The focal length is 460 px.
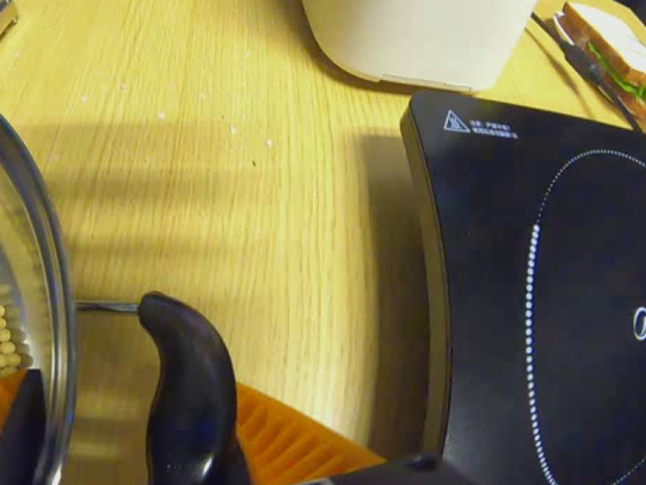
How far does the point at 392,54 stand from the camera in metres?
0.244

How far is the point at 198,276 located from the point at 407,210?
114 millimetres

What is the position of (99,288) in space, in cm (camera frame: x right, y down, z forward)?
(-9.5, 2.5, 18.0)

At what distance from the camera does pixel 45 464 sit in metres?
0.087

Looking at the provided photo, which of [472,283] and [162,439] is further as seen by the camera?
[472,283]

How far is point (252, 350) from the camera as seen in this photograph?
0.188m

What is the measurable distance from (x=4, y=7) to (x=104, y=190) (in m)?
0.185

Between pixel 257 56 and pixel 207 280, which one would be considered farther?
pixel 257 56

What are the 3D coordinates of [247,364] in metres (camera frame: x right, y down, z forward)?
(-0.028, 0.057, 0.185)

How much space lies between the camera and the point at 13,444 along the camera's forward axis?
81 millimetres

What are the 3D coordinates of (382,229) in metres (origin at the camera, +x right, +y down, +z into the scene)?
(0.031, -0.006, 0.230)

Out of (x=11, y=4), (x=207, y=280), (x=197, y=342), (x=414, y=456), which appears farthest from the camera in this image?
(x=11, y=4)

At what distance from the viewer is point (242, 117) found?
24.2 centimetres

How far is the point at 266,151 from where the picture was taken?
0.770 ft

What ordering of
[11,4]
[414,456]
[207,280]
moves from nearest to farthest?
[414,456], [207,280], [11,4]

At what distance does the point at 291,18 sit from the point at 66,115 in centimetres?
18.1

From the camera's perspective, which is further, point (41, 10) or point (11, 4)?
point (41, 10)

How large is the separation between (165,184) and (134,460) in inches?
5.74

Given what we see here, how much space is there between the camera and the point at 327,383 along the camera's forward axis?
0.190 m

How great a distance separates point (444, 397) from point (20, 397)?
0.136 m

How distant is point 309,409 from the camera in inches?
7.20

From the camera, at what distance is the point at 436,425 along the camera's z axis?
0.150m

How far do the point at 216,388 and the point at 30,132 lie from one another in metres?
0.198
